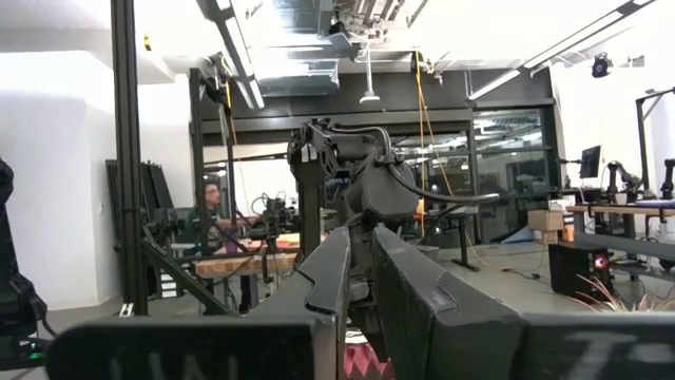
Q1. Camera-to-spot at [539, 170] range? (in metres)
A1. 5.29

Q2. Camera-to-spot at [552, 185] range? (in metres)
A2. 5.27

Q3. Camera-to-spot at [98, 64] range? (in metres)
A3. 3.81

